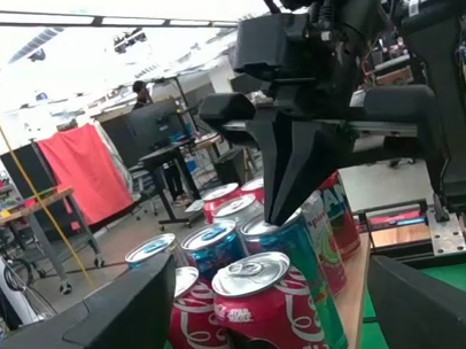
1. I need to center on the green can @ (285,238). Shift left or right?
right
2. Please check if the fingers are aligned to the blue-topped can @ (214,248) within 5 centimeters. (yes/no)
No.
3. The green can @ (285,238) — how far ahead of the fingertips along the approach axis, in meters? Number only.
0.165
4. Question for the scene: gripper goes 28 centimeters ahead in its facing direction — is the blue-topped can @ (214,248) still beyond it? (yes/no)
No.
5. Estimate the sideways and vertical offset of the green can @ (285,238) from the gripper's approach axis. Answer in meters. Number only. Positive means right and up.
[0.025, -0.066]
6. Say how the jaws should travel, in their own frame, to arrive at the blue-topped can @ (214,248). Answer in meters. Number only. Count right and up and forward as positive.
[-0.031, -0.082, 0.178]
